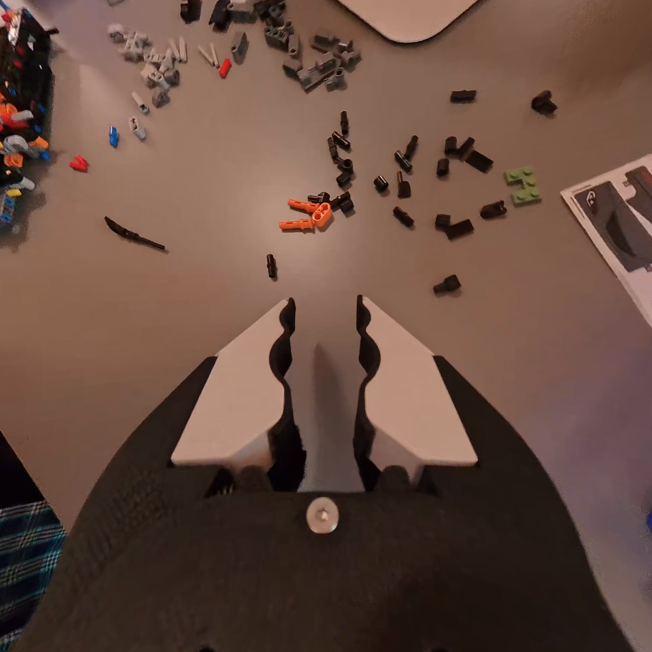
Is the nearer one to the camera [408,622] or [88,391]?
[408,622]

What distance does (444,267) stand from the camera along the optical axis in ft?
0.583

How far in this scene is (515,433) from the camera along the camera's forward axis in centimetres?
6.8

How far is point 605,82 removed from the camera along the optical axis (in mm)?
182

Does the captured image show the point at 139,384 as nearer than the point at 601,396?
No

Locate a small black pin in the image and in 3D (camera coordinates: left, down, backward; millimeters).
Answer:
(271, 265), at (38, -43, -192)

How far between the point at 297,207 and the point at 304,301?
0.070 m

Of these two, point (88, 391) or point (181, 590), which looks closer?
point (181, 590)

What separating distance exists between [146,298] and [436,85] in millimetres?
268

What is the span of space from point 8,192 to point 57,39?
184 mm

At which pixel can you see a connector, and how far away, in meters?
(323,215), 0.189 meters

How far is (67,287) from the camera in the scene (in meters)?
0.221

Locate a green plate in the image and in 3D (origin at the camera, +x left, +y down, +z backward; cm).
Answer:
[525, 183], at (-12.8, -9.1, -17.6)

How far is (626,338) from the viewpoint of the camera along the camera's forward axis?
15.4 centimetres

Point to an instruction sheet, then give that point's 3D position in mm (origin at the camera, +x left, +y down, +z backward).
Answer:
(614, 218), at (-175, -65, -166)

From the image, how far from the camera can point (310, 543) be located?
1.81 inches

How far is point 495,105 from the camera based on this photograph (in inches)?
7.54

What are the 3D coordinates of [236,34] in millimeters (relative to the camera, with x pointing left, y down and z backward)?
(75, -247, -231)

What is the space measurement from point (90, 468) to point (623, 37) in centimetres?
46.8

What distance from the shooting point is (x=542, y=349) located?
0.160m

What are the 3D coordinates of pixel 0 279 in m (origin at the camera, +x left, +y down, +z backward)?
(0.277, -0.039, -0.233)
